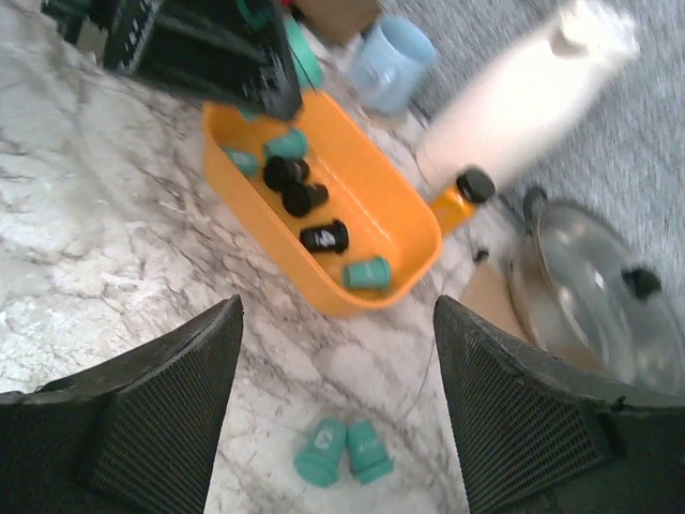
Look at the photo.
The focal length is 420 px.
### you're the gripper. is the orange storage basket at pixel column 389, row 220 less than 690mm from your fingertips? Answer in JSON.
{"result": true}

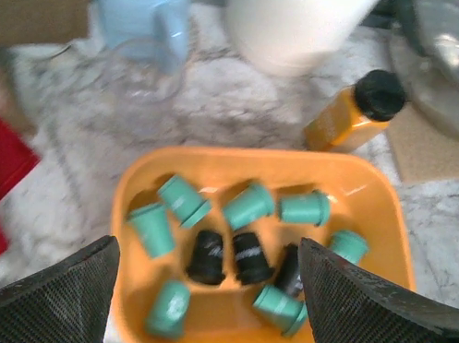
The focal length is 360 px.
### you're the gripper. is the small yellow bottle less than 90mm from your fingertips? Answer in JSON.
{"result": false}

